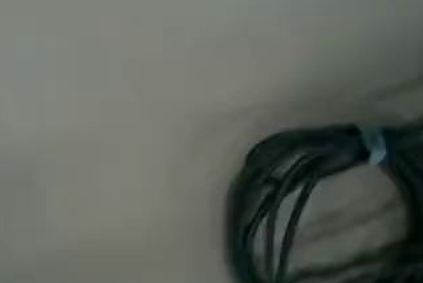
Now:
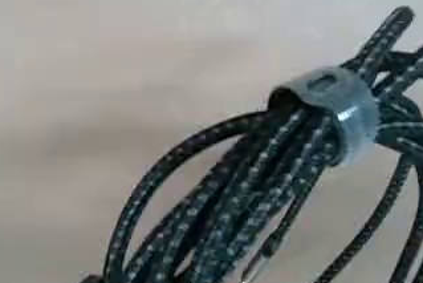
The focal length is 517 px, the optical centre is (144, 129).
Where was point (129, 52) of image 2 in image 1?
[283, 6]
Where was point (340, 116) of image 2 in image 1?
moved
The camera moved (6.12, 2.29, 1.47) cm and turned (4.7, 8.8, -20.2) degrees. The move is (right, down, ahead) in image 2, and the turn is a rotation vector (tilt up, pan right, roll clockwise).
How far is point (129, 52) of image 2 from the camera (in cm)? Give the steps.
In image 1: (283, 6)
Lens distortion: small
With the camera's turn undone = (283, 6) rotated by (-4.7, -8.8, 20.2) degrees = (226, 92)
Shift in x = 226 - 129 = 97 px
Pixels from centre = 226 - 144 = 82 px
Depth = (focal length × move right - pixels from centre × move ahead) / shift = (517 × 6.12 - 82 × 1.47) / 97 = (3164.04 - 120.54) / 97 = 3043.5 / 97 = 31.4 cm
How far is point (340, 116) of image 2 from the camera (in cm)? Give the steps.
In image 1: it moved, so can't triangulate
Depth ≈ 11.6 cm
